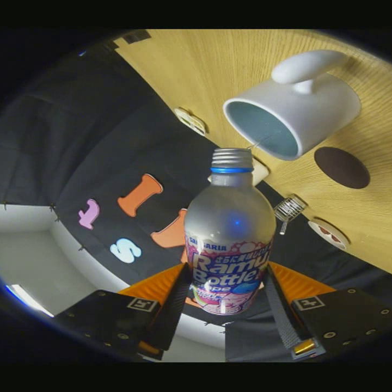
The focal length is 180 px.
The distance between the lens and the white cup at column 299, row 109 is 8.5 centimetres.
Of the silver bottle at column 230, row 228 and the dark round coaster at column 341, row 167, the one with the larger depth is the dark round coaster.
Width-wise, the silver bottle at column 230, row 228 comes in at 5.9 centimetres.
